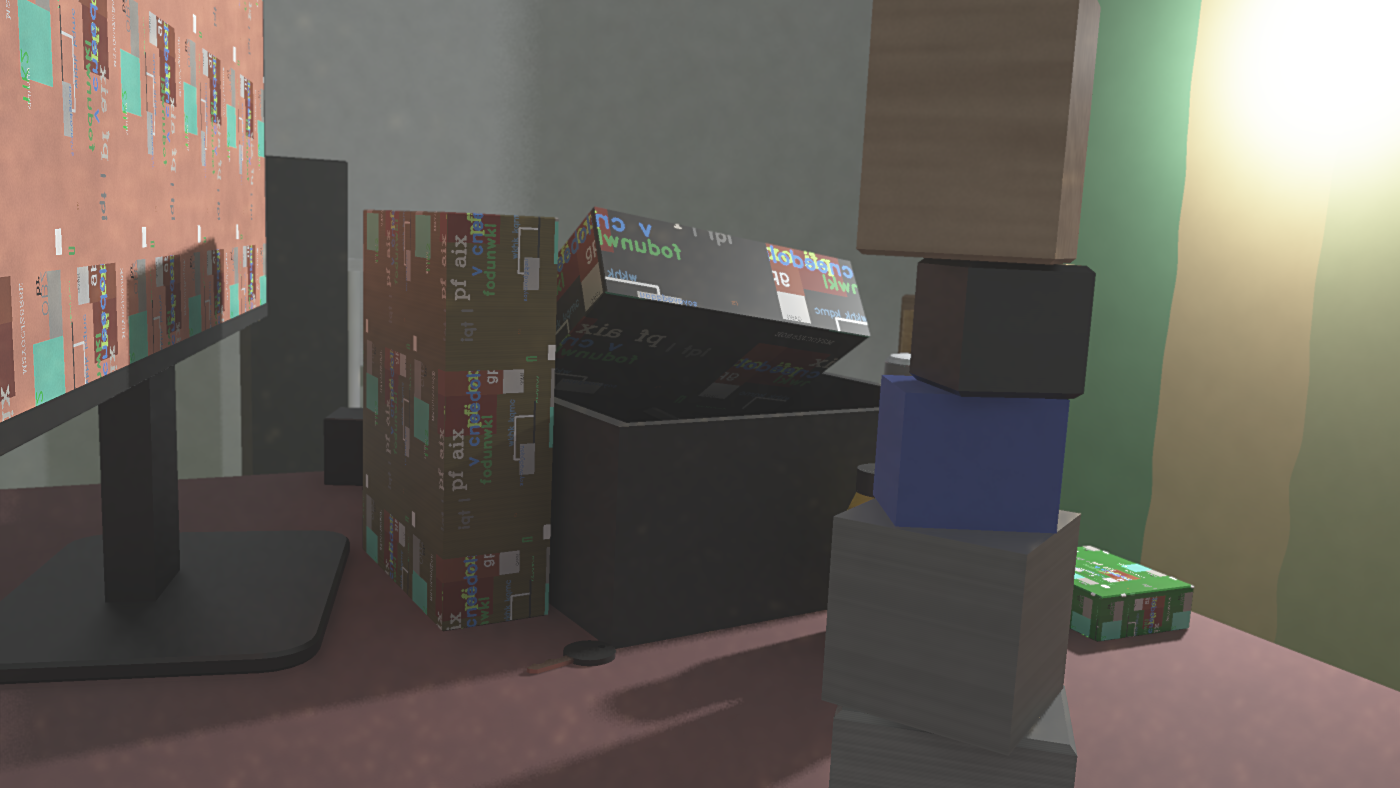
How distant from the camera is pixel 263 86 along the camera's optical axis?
84.5 cm

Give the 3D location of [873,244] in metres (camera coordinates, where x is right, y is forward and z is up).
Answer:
(0.035, 0.219, 0.030)

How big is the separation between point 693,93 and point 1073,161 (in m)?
3.181

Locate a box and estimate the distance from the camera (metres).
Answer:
(694, 319), 0.689 metres

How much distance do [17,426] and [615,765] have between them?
0.257 m

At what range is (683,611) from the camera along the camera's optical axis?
0.596 metres

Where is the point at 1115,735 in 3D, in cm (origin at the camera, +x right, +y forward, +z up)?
(19.2, 50.1, -15.8)

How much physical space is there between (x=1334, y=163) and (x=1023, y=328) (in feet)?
2.716

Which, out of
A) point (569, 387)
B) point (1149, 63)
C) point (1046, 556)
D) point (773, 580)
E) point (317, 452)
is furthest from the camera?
point (317, 452)

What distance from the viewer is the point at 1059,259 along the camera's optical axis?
0.694 ft

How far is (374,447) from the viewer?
2.268 ft

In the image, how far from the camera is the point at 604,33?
124.52 inches

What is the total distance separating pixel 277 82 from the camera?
2907 mm

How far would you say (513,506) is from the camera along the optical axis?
0.599m

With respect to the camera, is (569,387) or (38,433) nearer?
(38,433)

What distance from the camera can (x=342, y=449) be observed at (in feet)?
2.924

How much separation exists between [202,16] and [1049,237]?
59.0 cm

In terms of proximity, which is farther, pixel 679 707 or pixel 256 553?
pixel 256 553
